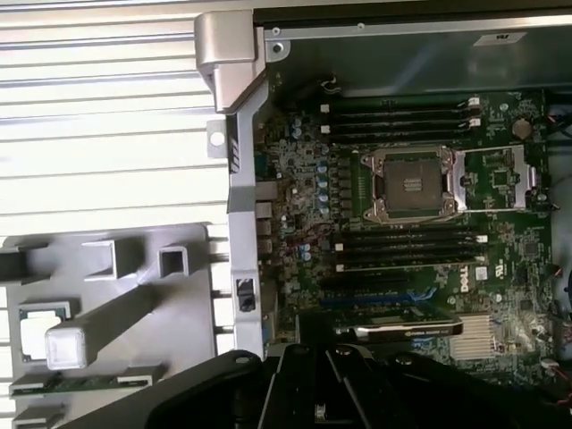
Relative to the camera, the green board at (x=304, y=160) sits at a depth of 14 inches.
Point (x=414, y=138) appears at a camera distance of 14 inches.
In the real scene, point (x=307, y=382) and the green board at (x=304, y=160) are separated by 11 inches, point to point.
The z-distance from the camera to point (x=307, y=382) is 4 inches.
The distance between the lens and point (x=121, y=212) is 15 inches.
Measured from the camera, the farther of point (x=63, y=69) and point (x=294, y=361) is point (x=63, y=69).
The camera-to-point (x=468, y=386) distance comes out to 4 inches.
